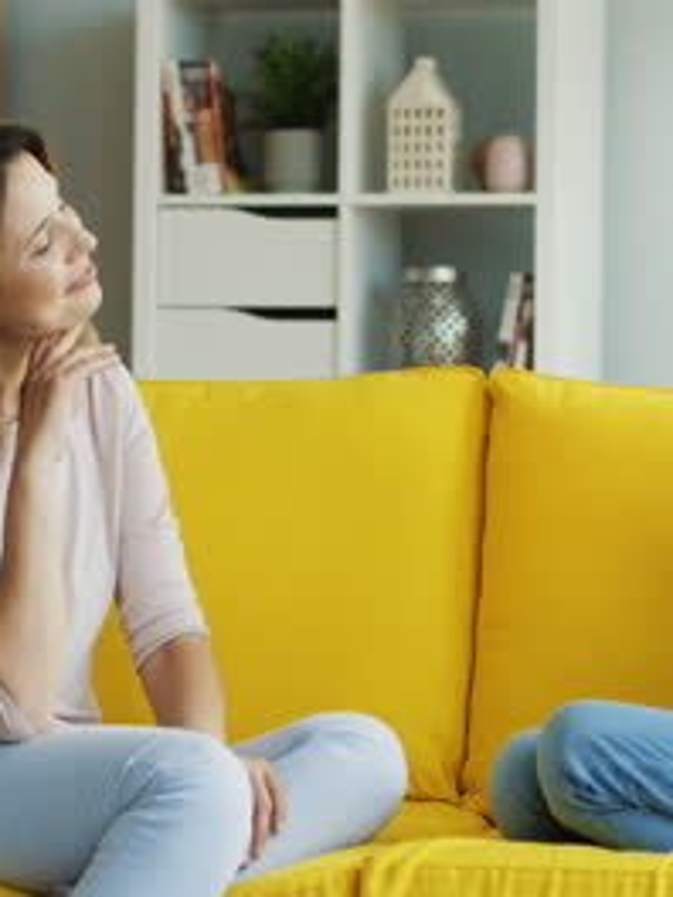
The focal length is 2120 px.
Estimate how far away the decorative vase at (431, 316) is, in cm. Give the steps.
Opposite edges: (436, 264), (436, 366)
True span ≈ 19.4 cm
Apparent span = 366 - 264 = 102 px
Distance from the camera = focal length · true span / apparent span = 2120 · 19.4 / 102 = 403.2 cm
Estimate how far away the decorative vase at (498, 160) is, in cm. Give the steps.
Opposite edges: (503, 134), (503, 193)
True span ≈ 11.1 cm
Apparent span = 193 - 134 = 59 px
Distance from the camera = focal length · true span / apparent span = 2120 · 11.1 / 59 = 398.8 cm
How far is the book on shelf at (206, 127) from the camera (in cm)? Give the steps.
Opposite edges: (198, 59), (204, 195)
True span ≈ 26.0 cm
Apparent span = √((204 - 198)² + (195 - 59)²) = 136 px
Distance from the camera = focal length · true span / apparent span = 2120 · 26.0 / 136 = 405.3 cm
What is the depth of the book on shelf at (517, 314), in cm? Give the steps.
Opposite edges: (517, 271), (513, 367)
True span ≈ 18.1 cm
Apparent span = √((517 - 513)² + (367 - 271)²) = 96 px
Distance from the camera = focal length · true span / apparent span = 2120 · 18.1 / 96 = 399.7 cm
